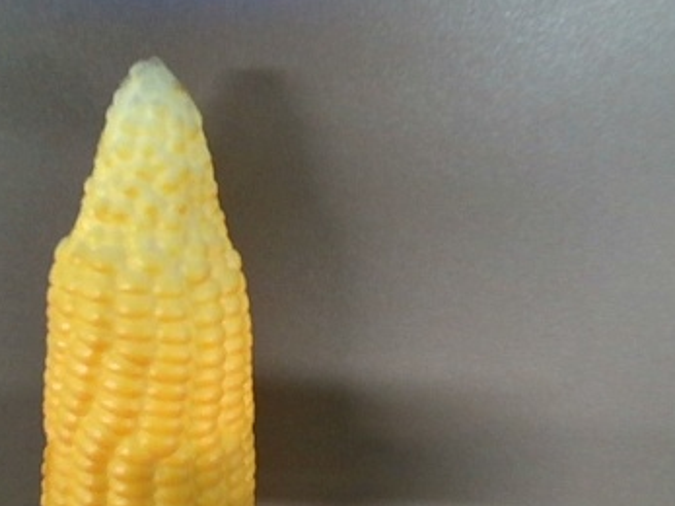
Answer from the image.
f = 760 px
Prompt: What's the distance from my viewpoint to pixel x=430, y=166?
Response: 6.4 in, roughly.

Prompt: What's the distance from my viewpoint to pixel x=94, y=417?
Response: 5.3 in, roughly.

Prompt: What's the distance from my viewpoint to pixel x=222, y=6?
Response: 6.0 in, roughly.

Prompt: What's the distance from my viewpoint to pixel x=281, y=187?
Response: 6.5 in, roughly.

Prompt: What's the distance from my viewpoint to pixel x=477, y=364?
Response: 7.0 in, roughly.

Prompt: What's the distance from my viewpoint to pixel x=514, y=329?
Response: 6.9 in, roughly.

